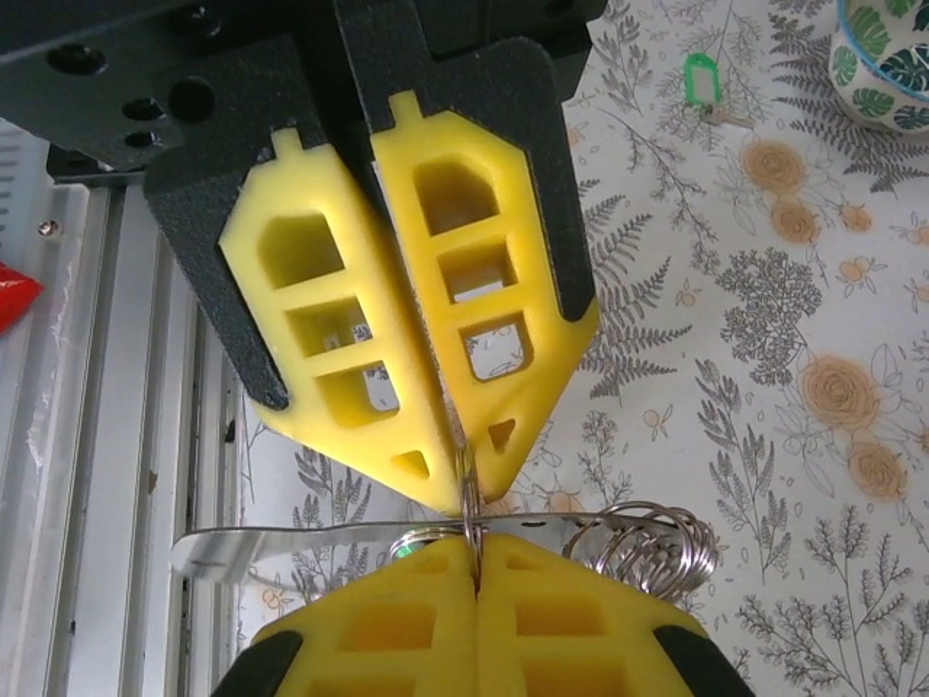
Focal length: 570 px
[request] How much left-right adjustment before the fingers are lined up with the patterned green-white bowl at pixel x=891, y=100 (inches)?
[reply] 9.6 inches right
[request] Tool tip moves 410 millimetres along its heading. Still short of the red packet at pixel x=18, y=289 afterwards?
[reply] No
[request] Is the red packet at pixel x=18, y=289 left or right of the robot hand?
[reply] Left
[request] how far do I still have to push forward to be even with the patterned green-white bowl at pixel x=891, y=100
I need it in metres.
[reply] Approx. 0.278 metres
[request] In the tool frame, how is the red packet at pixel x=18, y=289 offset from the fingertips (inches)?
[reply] 8.9 inches left / 0.8 inches down / 7.8 inches forward
